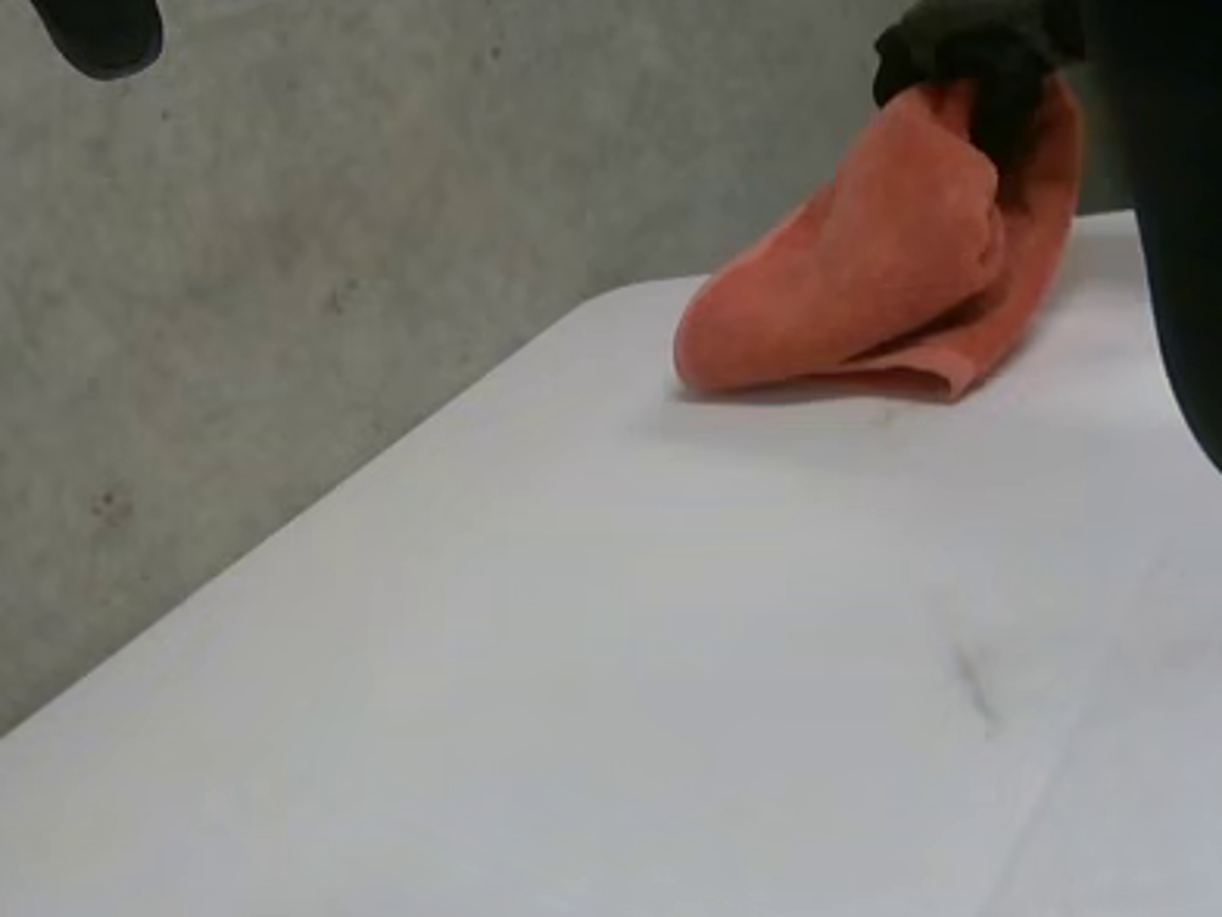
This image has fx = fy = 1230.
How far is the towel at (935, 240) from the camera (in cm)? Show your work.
True span ≈ 20.0 cm
Edges: (796, 380), (1074, 102)
Span in the image = √((1074 − 796)² + (380 − 102)²) = 393 px
Distance = focal length × true span / span in the image = 1230 × 20.0 / 393 = 62.6 cm
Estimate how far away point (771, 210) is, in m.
1.210
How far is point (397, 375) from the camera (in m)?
0.867
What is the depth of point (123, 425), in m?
0.721
